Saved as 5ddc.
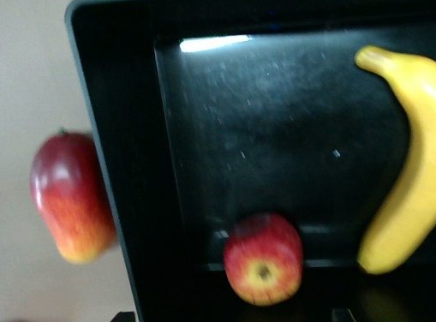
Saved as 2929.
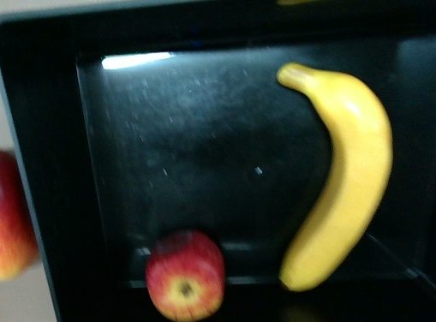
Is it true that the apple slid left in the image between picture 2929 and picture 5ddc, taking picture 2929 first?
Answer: No.
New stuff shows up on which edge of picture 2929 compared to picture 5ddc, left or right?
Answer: Right.
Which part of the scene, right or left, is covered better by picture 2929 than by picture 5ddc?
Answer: Right.
